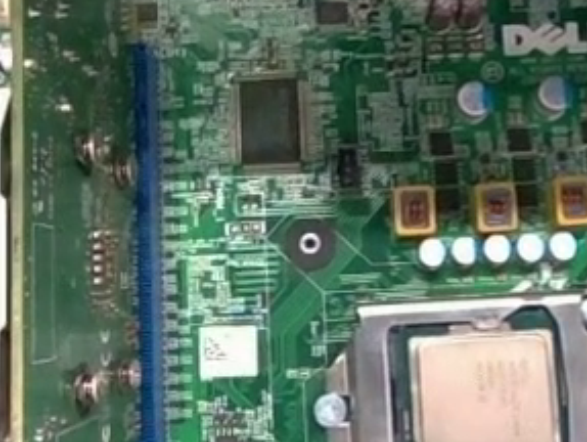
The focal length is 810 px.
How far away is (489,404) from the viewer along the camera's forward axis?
17.7 centimetres

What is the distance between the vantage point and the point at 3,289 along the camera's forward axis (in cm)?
12.1

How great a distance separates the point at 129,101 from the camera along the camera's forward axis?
7.05 inches

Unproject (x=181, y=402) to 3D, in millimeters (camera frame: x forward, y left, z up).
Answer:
(188, 25, -41)

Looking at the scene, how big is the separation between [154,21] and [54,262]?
85 millimetres

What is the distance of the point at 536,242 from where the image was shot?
0.585 ft

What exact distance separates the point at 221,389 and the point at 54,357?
0.209 ft

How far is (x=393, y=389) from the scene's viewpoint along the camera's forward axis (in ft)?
0.595

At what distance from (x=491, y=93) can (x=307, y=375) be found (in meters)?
0.079

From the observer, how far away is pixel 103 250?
153 mm

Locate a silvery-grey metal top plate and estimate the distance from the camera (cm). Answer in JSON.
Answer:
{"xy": [479, 402], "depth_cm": 17.7}

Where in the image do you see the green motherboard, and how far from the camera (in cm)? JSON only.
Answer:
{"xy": [334, 109], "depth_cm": 19.2}

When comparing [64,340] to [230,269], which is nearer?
[64,340]

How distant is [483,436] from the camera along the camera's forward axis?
176 millimetres

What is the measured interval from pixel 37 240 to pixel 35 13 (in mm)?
35

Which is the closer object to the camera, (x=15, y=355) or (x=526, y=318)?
(x=15, y=355)

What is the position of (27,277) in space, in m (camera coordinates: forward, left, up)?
(0.122, 0.038, -0.008)

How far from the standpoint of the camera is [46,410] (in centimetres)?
12.6
